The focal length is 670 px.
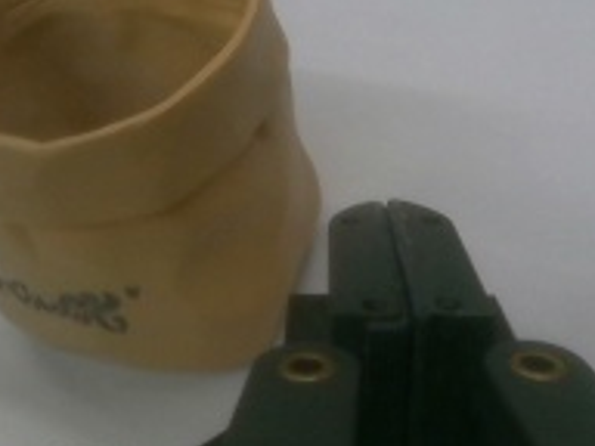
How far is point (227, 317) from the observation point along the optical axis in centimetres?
14.4

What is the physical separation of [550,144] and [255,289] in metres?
0.098

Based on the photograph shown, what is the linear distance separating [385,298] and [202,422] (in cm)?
8.7

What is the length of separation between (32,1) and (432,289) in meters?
0.117

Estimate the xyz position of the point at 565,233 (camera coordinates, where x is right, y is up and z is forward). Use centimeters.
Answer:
(6.8, -0.3, 16.8)

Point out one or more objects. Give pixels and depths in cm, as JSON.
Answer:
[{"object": "cup", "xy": [119, 212], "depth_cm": 11.6}]

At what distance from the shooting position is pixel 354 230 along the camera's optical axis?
0.316 ft

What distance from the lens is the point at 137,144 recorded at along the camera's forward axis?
107 mm

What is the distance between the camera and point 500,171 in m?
0.184

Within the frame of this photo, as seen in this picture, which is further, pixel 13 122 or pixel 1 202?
pixel 13 122

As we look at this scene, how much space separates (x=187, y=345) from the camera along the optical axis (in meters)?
0.146

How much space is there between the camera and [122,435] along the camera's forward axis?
155 millimetres

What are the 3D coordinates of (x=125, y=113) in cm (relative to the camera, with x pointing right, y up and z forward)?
(-4.3, 2.8, 17.1)

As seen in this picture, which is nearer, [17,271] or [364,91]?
[17,271]

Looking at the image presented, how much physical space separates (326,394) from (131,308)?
78 mm

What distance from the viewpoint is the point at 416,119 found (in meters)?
0.204

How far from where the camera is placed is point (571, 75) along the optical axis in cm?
20.4

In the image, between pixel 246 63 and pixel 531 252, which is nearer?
pixel 246 63
